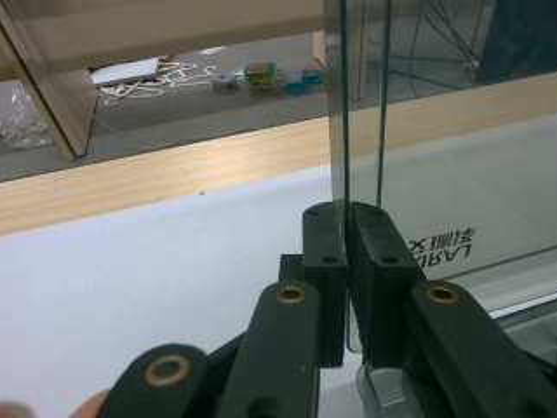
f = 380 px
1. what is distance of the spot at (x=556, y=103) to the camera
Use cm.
10.7 centimeters
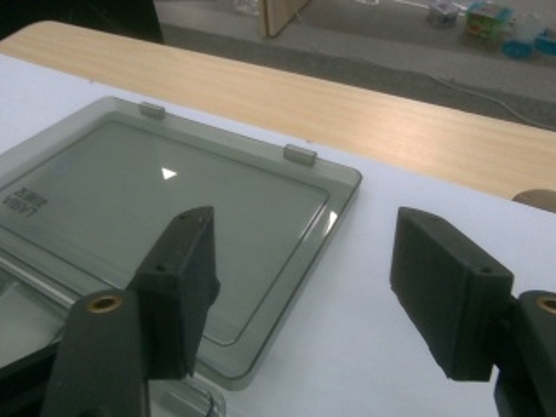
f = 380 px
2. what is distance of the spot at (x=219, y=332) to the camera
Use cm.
17.0 centimeters
